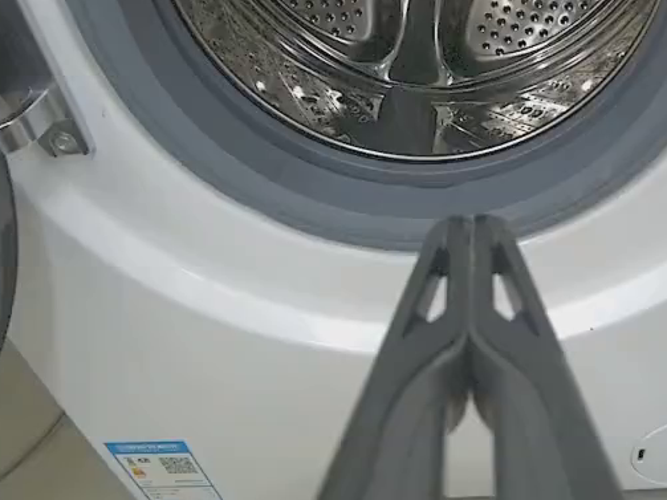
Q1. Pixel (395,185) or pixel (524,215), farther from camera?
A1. pixel (395,185)

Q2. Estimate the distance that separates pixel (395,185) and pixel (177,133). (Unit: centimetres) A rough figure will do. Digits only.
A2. 15

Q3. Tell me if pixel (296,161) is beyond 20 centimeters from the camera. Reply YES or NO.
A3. YES

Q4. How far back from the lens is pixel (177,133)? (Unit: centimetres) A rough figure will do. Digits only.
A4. 39

